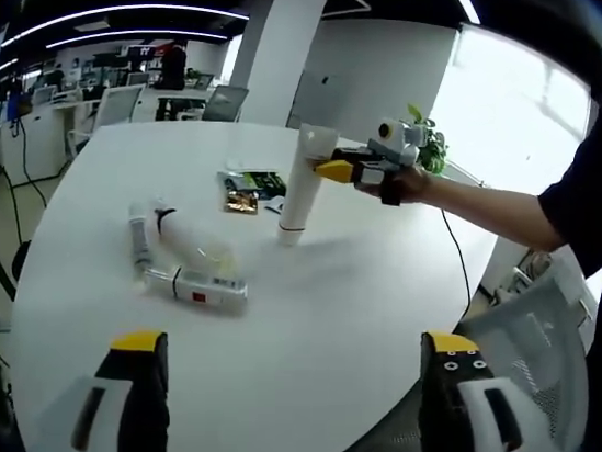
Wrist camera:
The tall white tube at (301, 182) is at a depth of 30.6 cm.
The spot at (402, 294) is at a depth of 34.3 cm.
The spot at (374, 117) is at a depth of 265.4 cm.
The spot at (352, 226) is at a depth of 48.1 cm.
